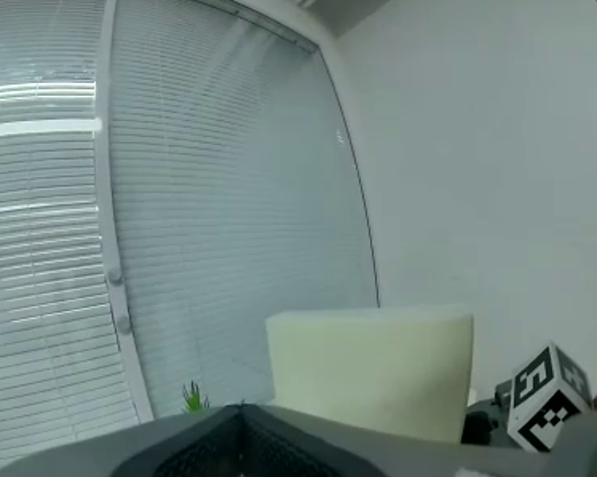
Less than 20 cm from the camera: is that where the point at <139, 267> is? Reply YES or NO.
NO.
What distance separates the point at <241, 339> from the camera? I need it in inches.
Close to 24 in.
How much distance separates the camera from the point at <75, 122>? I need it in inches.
The depth is 16 in.
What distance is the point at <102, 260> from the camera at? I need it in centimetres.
41 cm, roughly.
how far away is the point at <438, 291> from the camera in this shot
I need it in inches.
44 in or so.
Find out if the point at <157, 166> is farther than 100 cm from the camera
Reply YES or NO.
NO.
